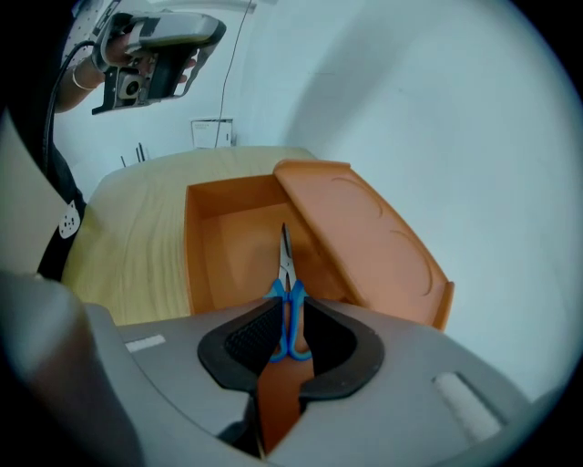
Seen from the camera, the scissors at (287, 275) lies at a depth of 14cm.
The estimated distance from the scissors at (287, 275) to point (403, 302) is 11cm.
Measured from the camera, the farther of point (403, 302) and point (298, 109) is point (298, 109).
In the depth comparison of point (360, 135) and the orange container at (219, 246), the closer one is the orange container at (219, 246).
